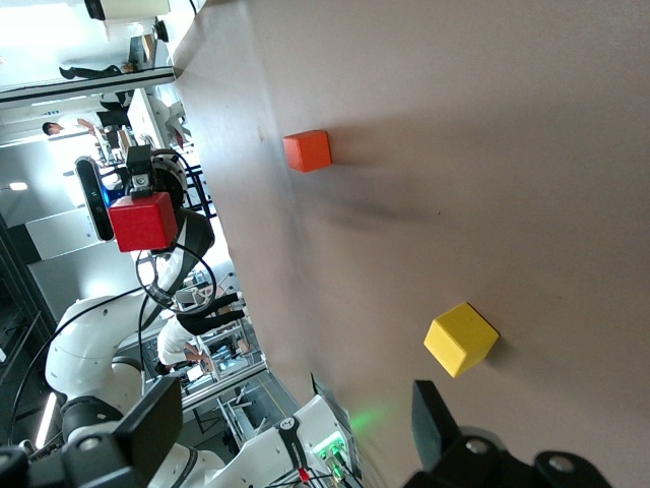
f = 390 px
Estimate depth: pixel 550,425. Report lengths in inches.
approximately 15.0 inches
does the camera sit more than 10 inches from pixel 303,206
yes
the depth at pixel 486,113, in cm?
approximately 32.7 centimeters
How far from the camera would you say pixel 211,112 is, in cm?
approximately 106.2 centimeters
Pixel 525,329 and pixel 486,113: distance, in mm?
approximately 202 millimeters
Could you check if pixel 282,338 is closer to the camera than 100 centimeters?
no
